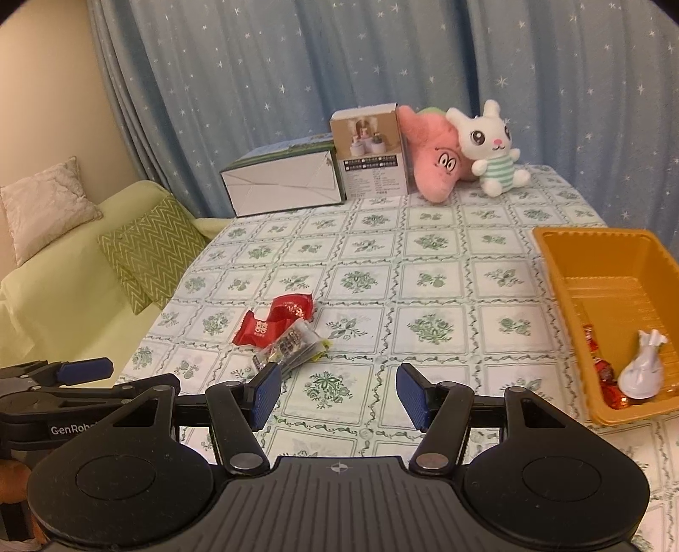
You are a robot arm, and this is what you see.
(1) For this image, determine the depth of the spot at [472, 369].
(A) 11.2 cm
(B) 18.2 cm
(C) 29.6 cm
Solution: (C)
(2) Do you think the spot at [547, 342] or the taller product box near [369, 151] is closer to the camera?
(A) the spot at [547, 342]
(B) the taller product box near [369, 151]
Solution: (A)
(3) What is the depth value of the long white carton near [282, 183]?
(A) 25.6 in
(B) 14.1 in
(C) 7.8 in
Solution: (A)
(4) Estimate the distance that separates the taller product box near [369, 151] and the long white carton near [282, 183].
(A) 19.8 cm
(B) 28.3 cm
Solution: (A)
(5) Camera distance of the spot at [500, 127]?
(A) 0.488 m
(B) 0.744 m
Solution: (A)
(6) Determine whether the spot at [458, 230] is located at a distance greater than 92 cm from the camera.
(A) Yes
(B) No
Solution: (B)
